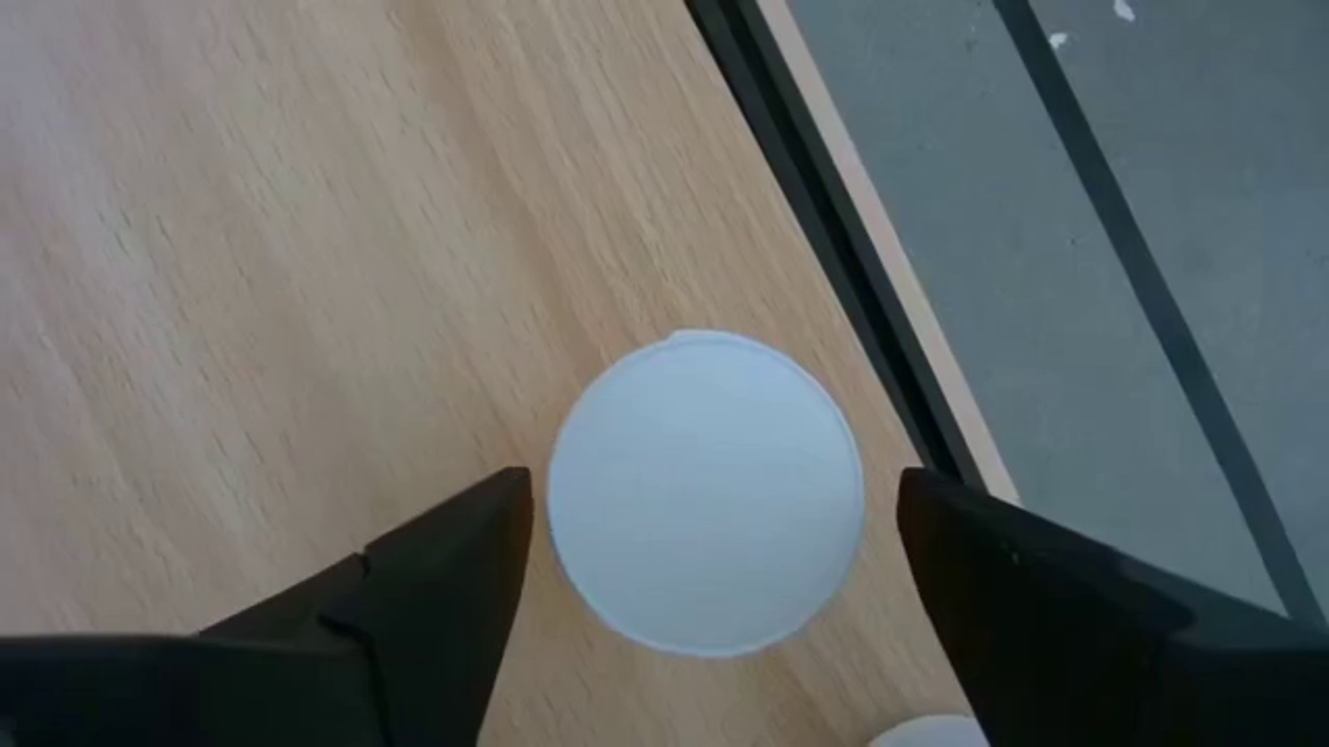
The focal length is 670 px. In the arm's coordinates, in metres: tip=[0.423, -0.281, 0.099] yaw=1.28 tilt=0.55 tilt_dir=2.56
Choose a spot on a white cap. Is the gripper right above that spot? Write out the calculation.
White cap: at (702, 467)
Where the gripper would land: (725, 491)
Offset right in the picture ≈ -0.008 m
Offset up in the picture ≈ 0.003 m
Picture right, in the arm's axes = (cos(yaw), sin(yaw)) = (cos(1.28), sin(1.28)) = (0.287, 0.958)
Picture up, in the arm's axes = (-sin(yaw), cos(yaw)) = (-0.958, 0.287)
Move = offset right · picture right + offset up · picture up = -0.008 · (0.287, 0.958) + 0.003 · (-0.958, 0.287) = (-0.005, -0.007) m
Target = tip + move = (0.423, -0.281) + (-0.005, -0.007) = (0.418, -0.288) m
Length of the move = √((-0.005)² + (-0.007)²) = 0.009 m
Lined up (within 0.02 m)? 0.009 < 0.02, so yes
